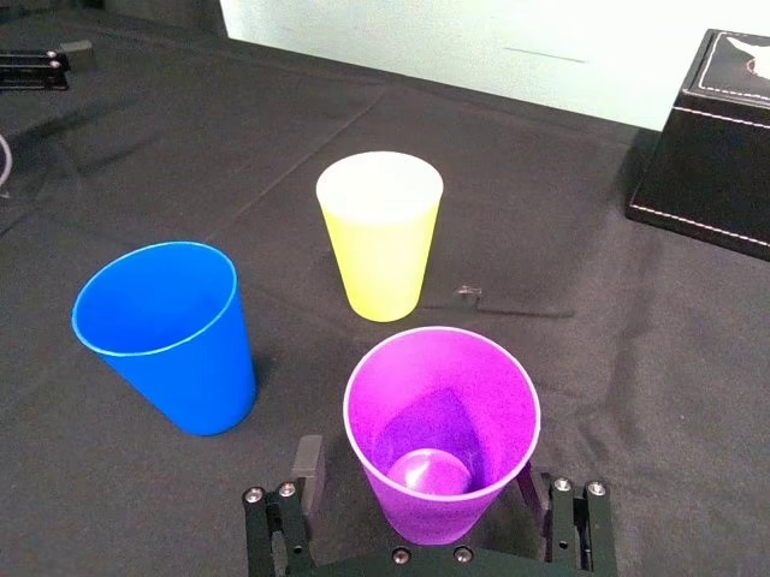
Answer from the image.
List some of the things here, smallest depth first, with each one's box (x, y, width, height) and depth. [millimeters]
1. blue cup: [72, 242, 185, 193], 233 mm
2. yellow cup: [316, 151, 127, 171], 273 mm
3. black leather box: [627, 30, 143, 230], 302 mm

